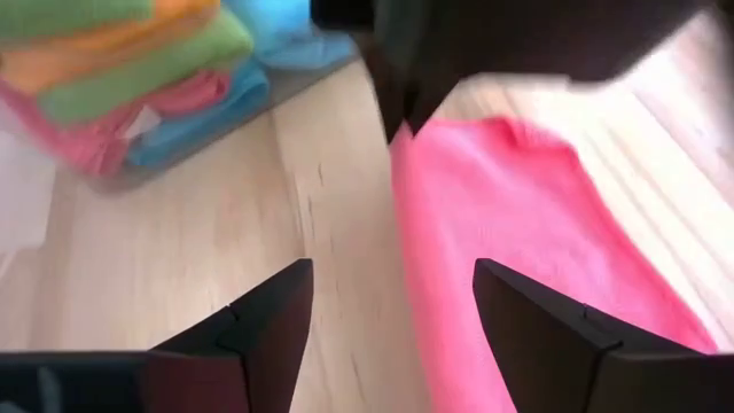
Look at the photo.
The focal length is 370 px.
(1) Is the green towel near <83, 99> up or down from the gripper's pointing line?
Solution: Up.
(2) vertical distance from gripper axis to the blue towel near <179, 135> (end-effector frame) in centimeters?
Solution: 1.9 centimetres up.
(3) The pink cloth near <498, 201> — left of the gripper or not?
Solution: Nope.
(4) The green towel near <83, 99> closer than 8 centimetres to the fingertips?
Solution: Nope.
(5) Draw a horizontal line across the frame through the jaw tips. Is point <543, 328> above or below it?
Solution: Below.
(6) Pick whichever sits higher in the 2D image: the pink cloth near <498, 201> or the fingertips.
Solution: The pink cloth near <498, 201>.
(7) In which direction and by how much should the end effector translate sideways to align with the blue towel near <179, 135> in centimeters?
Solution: 11.9 centimetres left.
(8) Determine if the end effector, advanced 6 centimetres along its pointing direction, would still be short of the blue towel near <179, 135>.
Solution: Yep.
